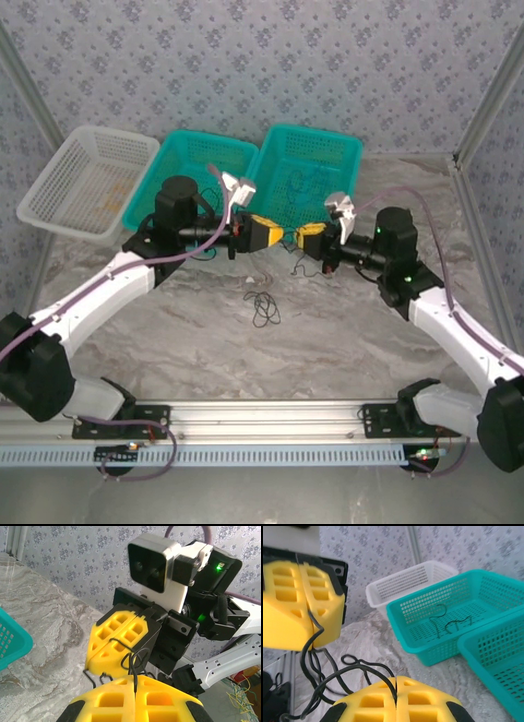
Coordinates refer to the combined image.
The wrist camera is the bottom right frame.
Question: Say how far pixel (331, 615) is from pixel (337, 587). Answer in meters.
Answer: 0.030 m

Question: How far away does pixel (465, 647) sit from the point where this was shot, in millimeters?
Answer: 311 mm

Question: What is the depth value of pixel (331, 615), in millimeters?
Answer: 96 mm

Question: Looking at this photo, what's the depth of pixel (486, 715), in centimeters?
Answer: 29.3 cm

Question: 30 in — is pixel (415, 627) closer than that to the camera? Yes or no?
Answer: yes

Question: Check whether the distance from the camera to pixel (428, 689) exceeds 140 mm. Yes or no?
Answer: no

